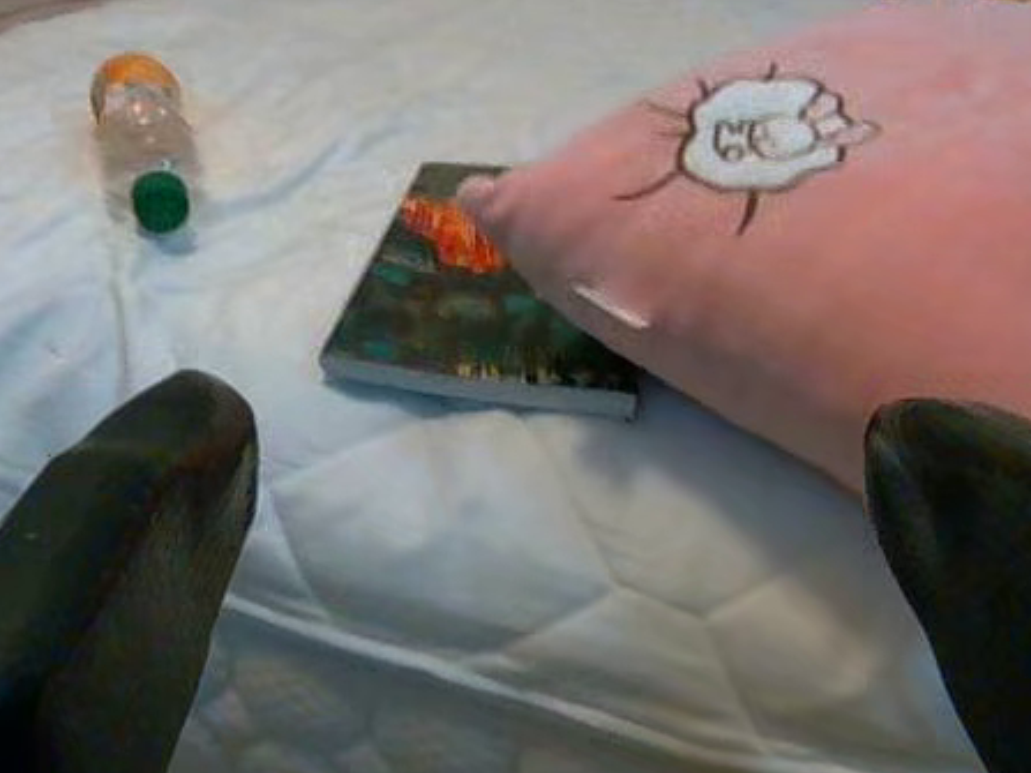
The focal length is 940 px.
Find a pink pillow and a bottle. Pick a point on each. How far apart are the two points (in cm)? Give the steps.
Pink pillow: at (958, 197), depth: about 31.6 cm
Bottle: at (141, 132), depth: about 54.9 cm
Offset across the image: about 37.2 cm
Depth offset = 54.9 - 31.6 = 23.3 cm
Total distance = sqrt(offset across the image^2 + depth offset^2) = sqrt(37.2^2 + 23.3^2) = 43.9 cm
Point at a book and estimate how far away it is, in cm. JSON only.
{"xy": [439, 321], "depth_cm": 44.1}
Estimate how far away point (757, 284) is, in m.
0.320
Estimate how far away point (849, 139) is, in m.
0.349
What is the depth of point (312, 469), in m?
0.403
